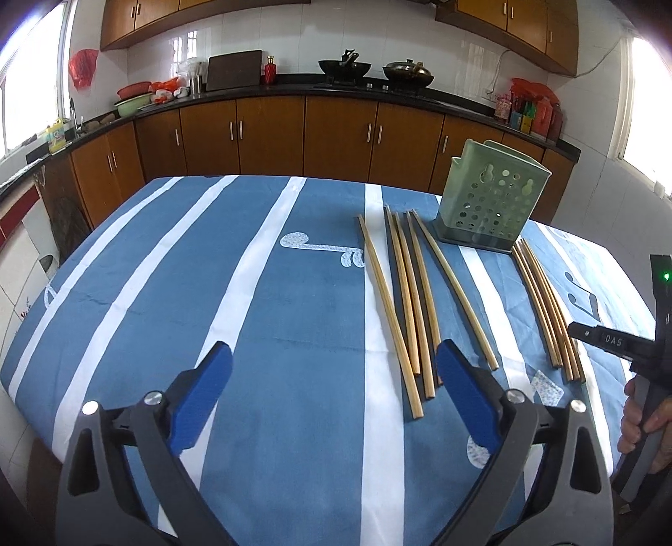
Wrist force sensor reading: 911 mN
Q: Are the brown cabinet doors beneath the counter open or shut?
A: They are shut
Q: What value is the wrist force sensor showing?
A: 911 mN
Q: Which object lies further away from the lens, the point at x=436, y=255 or the point at x=376, y=171?
A: the point at x=376, y=171
Q: Let me know the depth of the point at x=210, y=189. (Unit: centimetres)
A: about 38.3 cm
Q: The point at x=386, y=330 and the green perforated utensil holder at x=492, y=200: which of them is farther from the lens?
A: the green perforated utensil holder at x=492, y=200
Q: From the camera's viewpoint, is the point at x=275, y=445 closer in than the table at x=168, y=269? (yes/no)
A: yes
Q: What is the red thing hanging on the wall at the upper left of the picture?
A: It looks like a red plastic bag.
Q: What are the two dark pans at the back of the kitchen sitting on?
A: The stove on the counter
